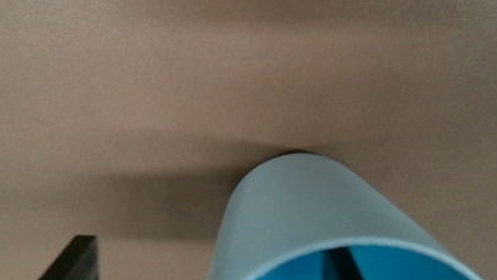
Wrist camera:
Prompt: Does the end effector need a leftward or rightward shift to align with the blue cup at (320, 207)?
Response: right

